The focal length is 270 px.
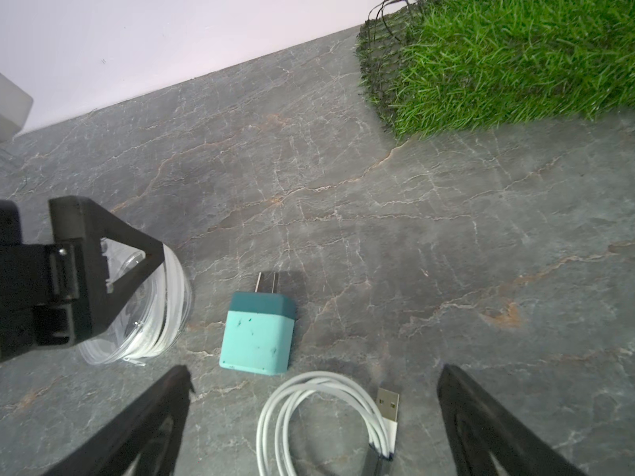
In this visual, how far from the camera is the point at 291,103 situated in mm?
282

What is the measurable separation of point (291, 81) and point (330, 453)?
314mm

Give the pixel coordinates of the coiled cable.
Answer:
(321, 417)

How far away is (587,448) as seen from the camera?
13.0 centimetres

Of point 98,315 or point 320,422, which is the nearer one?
point 98,315

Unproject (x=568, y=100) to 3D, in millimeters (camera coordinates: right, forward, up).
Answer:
(165, 177, 85)

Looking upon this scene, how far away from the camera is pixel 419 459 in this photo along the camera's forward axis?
145 millimetres

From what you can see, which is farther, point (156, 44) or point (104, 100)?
point (104, 100)

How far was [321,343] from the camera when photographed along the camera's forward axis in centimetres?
18.1

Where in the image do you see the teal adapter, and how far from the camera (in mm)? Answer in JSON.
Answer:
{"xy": [257, 335], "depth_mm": 168}

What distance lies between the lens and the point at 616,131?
17.8 centimetres

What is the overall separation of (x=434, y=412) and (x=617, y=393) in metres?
0.085

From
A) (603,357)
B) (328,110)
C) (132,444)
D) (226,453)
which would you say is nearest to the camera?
(132,444)

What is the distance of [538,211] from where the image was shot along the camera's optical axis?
0.174 m

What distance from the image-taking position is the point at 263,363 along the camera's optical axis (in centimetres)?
16.1

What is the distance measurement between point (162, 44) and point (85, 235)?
0.353 meters

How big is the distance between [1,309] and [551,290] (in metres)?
0.258

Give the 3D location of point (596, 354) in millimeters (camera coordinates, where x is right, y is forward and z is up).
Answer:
(143, 141, -56)

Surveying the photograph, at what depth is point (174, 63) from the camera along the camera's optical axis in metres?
0.372
